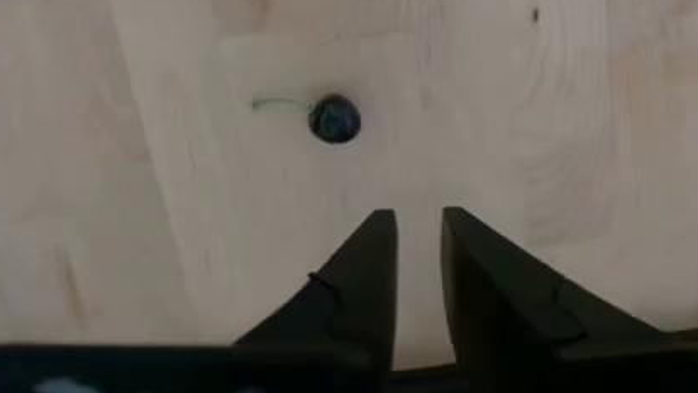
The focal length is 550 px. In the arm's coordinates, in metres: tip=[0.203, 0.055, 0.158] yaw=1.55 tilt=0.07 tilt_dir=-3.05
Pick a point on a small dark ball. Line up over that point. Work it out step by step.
Small dark ball: at (336, 116)
Where the gripper would land: (388, 77)
Error right in the picture ≈ -0.025 m
Error up in the picture ≈ -0.016 m
Picture right, in the arm's axes = (cos(yaw), sin(yaw)) = (cos(1.55), sin(1.55)) = (0.021, 1.000)
Picture up, in the arm's axes = (-sin(yaw), cos(yaw)) = (-1.000, 0.021)
Move = error right × picture right + error up × picture up = -0.025 × (0.021, 1.000) + (-0.016) × (-1.000, 0.021) = (0.015, -0.025) m
Target = tip + move = (0.203, 0.055) + (0.015, -0.025) = (0.218, 0.030) m
Length of the move = √(0.015² + (-0.025)²) = 0.029 m
Lined up to begin with (within 0.02 m)? 0.029 ≥ 0.02, so no
